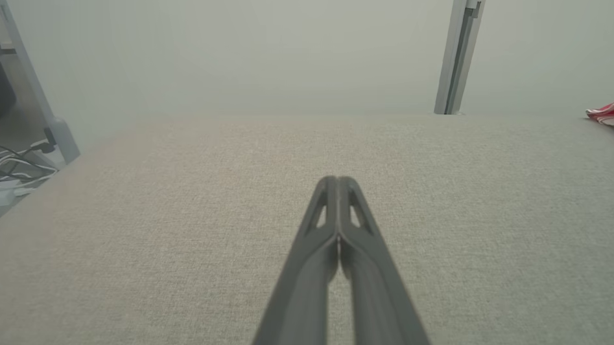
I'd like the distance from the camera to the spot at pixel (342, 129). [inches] 16.8 inches from the camera.
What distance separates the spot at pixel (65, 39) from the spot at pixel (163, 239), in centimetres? approx 70.5 centimetres
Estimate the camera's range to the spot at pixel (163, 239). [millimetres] 274 millimetres or so.
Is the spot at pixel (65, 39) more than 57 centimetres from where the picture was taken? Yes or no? Yes.
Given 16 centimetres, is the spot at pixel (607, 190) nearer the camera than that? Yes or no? No.
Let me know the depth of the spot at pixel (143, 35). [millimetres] 710 millimetres or so.
